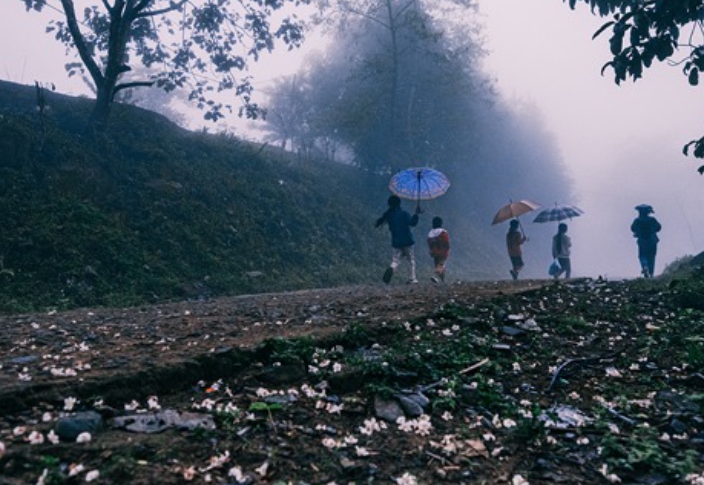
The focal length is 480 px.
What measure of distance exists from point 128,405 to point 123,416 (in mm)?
213

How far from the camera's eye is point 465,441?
3.72 m

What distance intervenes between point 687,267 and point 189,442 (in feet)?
59.1

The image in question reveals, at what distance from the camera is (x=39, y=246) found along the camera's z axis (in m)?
12.5

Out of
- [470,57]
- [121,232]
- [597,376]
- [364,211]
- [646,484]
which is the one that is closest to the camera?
[646,484]

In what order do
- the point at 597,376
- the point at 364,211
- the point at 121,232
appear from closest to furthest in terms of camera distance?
the point at 597,376 → the point at 121,232 → the point at 364,211

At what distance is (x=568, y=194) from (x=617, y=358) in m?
66.8

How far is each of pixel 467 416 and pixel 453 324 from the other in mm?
2292

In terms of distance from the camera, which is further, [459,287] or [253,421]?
[459,287]

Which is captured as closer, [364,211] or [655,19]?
[655,19]

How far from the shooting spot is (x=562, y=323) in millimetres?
6839

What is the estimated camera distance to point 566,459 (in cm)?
352

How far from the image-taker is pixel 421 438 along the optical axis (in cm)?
373

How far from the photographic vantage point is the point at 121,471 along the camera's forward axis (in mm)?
2830

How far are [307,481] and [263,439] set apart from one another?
1.74 ft

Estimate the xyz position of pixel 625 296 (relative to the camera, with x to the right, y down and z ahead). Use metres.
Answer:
(4.91, 1.01, 8.78)

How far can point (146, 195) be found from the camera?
1700 centimetres

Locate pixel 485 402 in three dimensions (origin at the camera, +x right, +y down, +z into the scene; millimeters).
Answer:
(1211, 1476, 4359)

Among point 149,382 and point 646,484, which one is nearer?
point 646,484

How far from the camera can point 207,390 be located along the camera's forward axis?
162 inches

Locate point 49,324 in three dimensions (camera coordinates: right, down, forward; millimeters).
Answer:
(-4475, 1223, 6801)

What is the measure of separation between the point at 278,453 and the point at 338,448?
0.45 m

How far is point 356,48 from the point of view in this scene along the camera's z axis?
4234 centimetres
